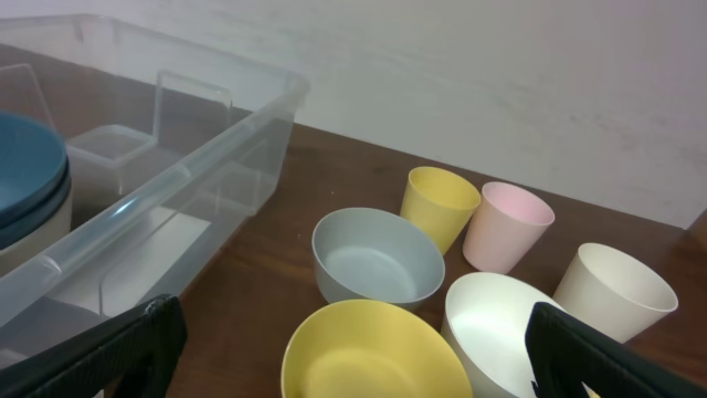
Is the pink cup at pixel 512,220 farther from the right or left edge of the photo?
=> left
Which vertical edge of the picture, left or right, is furthest from the pink cup at pixel 512,220?
=> left
